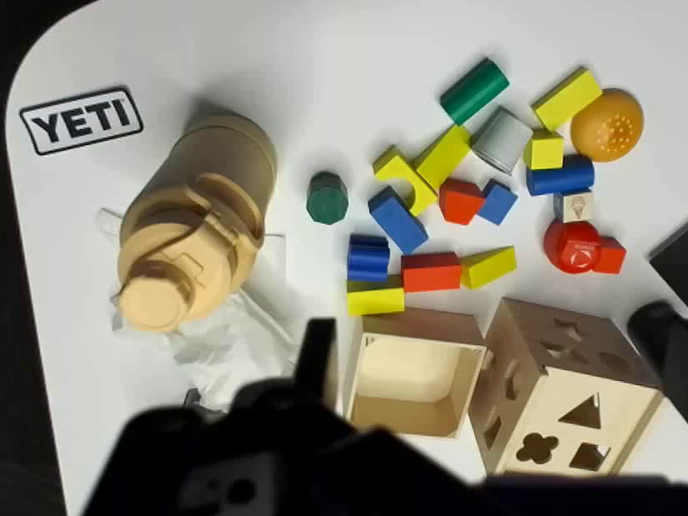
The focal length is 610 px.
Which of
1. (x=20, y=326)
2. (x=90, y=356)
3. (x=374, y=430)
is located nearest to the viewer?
(x=374, y=430)

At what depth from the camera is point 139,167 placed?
617 mm

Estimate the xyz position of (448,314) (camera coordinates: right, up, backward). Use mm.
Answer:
(119, -65, -688)

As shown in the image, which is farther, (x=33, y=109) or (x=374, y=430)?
(x=33, y=109)

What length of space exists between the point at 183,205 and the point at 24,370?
4.926 ft

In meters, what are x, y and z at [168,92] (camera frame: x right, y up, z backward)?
(-0.161, 0.153, -0.583)

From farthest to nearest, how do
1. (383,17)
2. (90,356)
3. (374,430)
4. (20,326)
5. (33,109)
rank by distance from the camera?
(20,326) > (90,356) > (33,109) > (383,17) > (374,430)

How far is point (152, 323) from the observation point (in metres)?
0.398

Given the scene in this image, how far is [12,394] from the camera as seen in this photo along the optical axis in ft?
5.640

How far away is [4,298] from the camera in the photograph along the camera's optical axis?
1.579 m

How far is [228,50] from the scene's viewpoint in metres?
0.567

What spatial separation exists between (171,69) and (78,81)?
0.085 m

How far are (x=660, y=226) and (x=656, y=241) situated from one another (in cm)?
1.8

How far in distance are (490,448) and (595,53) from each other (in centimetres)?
40.8

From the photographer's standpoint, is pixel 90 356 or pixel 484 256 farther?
pixel 90 356

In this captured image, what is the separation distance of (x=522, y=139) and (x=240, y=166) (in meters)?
0.273

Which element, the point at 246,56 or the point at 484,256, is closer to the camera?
the point at 246,56

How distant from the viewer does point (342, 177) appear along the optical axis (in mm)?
620

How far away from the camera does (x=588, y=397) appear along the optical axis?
0.576m

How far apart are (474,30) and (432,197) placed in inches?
6.29

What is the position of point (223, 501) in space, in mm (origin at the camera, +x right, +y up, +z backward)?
(-22, -45, -114)

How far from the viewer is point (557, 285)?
0.675 metres

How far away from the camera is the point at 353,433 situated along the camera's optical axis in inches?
3.93
